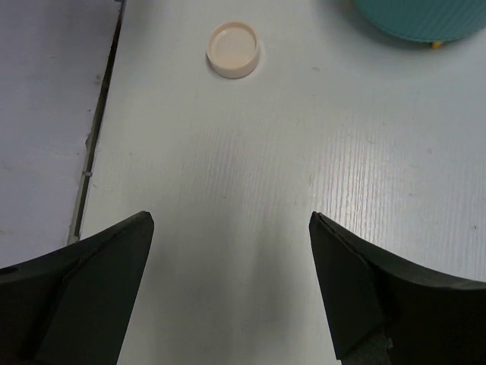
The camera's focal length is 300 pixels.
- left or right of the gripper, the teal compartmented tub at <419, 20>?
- right
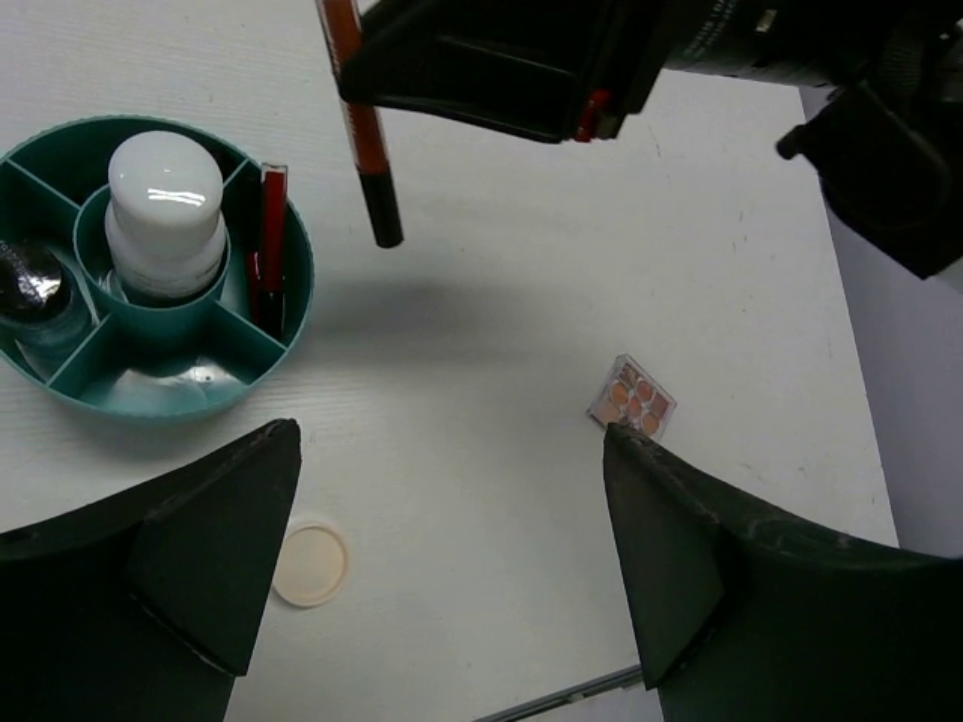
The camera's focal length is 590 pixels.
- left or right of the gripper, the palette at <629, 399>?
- right
